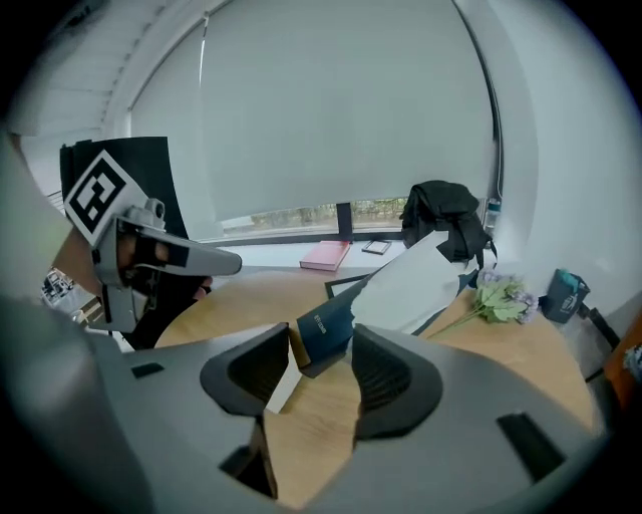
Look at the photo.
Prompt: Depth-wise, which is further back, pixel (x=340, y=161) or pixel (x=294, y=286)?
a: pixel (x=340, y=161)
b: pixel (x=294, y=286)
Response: a

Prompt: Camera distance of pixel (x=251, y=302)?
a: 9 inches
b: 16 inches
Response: b

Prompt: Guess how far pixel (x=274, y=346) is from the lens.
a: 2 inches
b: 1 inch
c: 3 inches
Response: c

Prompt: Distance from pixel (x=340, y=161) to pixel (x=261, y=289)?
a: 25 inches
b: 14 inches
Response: a

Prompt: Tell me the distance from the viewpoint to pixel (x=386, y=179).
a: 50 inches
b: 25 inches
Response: b

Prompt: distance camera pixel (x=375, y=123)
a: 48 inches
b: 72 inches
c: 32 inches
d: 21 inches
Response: d

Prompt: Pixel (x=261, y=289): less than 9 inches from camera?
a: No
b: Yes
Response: a

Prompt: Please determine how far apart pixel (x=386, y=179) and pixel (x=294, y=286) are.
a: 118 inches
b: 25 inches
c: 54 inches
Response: b

